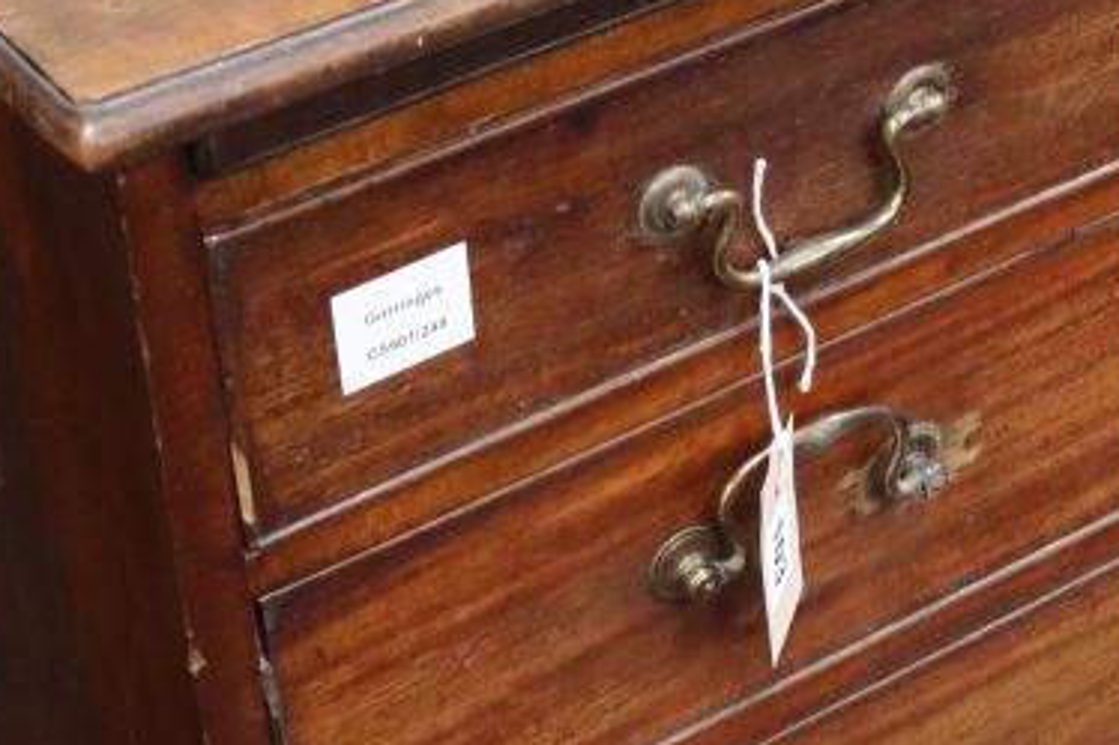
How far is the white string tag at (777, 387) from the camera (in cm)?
110.3
